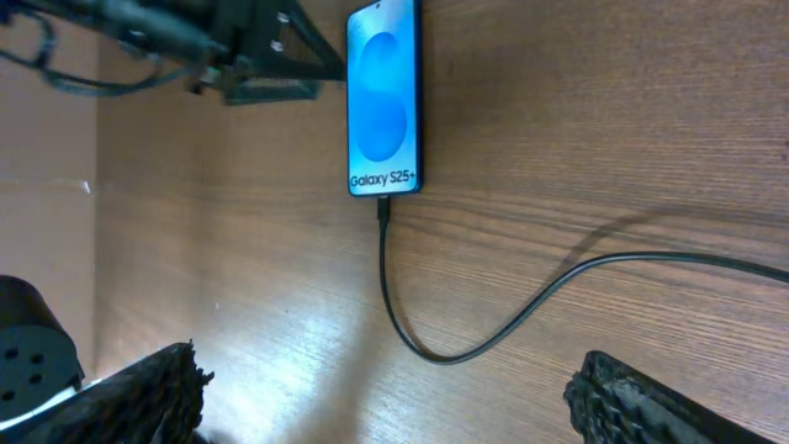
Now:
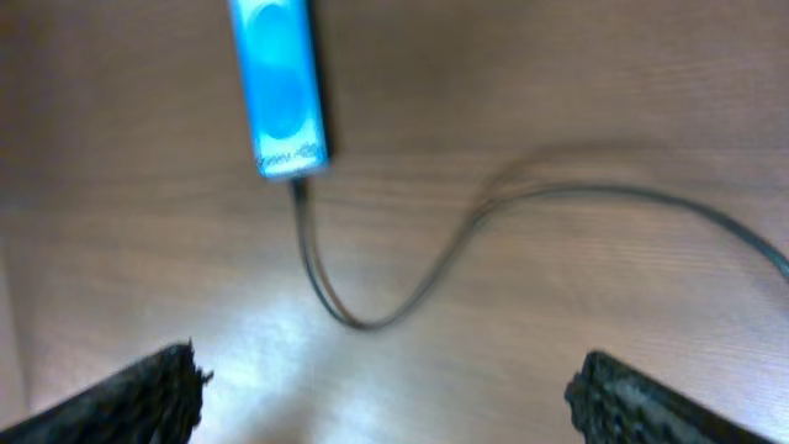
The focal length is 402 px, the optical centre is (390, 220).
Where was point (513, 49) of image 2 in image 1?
[631, 103]
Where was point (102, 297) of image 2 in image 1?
[178, 284]
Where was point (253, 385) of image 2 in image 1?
[309, 393]
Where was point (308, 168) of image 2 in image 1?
[398, 192]
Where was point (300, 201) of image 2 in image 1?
[385, 223]
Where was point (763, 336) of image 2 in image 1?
out of view
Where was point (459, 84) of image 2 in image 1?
[567, 131]
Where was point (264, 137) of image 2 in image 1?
[358, 157]
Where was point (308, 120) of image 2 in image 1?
[405, 147]
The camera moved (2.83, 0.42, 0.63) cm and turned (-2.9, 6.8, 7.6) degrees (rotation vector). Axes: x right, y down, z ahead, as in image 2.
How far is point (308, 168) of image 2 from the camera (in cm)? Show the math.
In image 1: (398, 192)
Lens distortion: small
Without the rotation = (398, 192) rotated by (2.9, -6.8, -7.6) degrees = (345, 174)
Parallax in x = 345 - 308 = 37 px
Pixels from centre = 345 - 390 = -45 px
Depth = (focal length * move right - pixels from centre * move ahead) / parallax = (402 * 2.83 - (-45) * 0.63) / 37 = (1137.66 - (-28.35)) / 37 = 1166.01 / 37 = 31.5 cm
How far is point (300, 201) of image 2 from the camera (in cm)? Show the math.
In image 1: (385, 223)
Lens distortion: small
Without the rotation = (385, 223) rotated by (2.9, -6.8, -7.6) degrees = (336, 206)
Parallax in x = 336 - 300 = 36 px
Pixels from centre = 336 - 390 = -54 px
Depth = (focal length * move right - pixels from centre * move ahead) / parallax = (402 * 2.83 - (-54) * 0.63) / 36 = (1137.66 - (-34.02)) / 36 = 1171.68 / 36 = 32.5 cm
